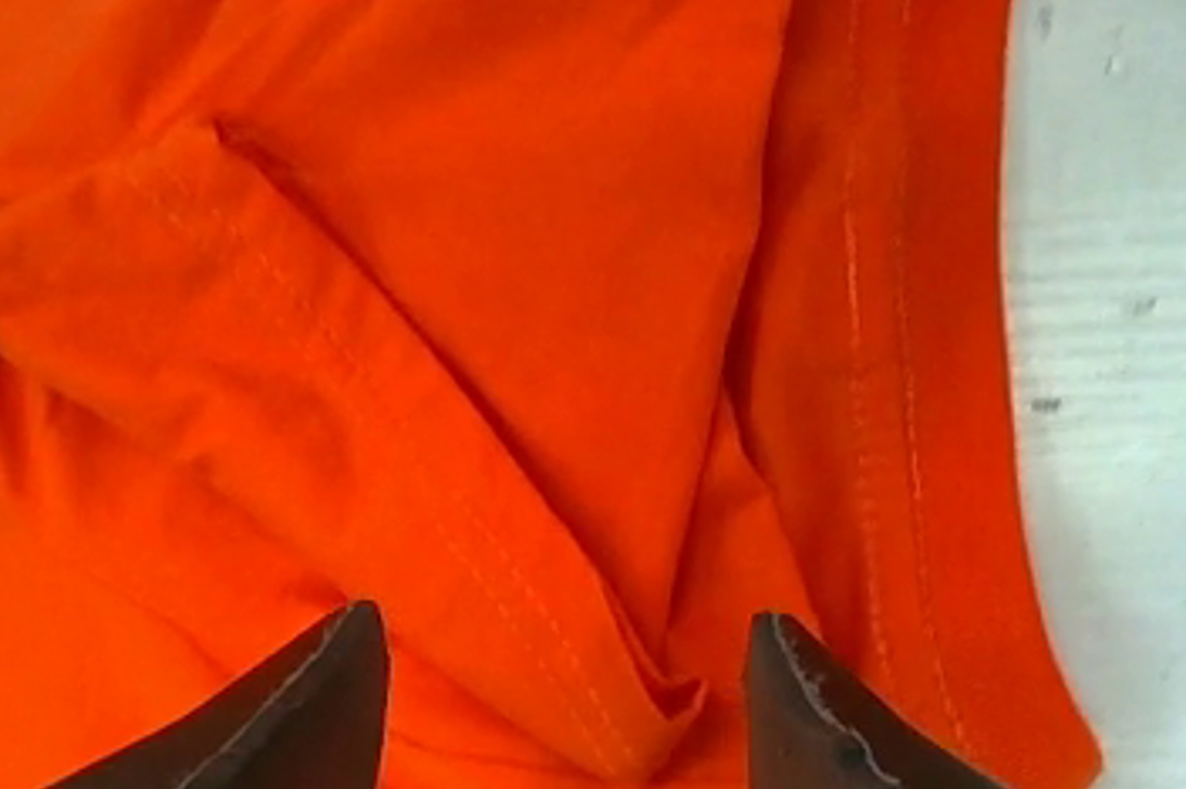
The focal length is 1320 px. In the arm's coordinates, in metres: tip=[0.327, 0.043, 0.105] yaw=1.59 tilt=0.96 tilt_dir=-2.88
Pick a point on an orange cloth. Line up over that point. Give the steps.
Orange cloth: at (432, 190)
Where the gripper would land: (735, 611)
Error right in the picture ≈ -0.055 m
Error up in the picture ≈ 0.075 m
Picture right, in the arm's axes = (cos(yaw), sin(yaw)) = (cos(1.59), sin(1.59)) = (-0.019, 1.000)
Picture up, in the arm's axes = (-sin(yaw), cos(yaw)) = (-1.000, -0.019)
Move = error right · picture right + error up · picture up = -0.055 · (-0.019, 1.000) + 0.075 · (-1.000, -0.019) = (-0.074, -0.056) m
Goal = tip + move = (0.327, 0.043) + (-0.074, -0.056) = (0.253, -0.013) m
Length of the move = √((-0.074)² + (-0.056)²) = 0.093 m
Lined up before the move (within 0.02 m)? 0.093 ≥ 0.02, so no
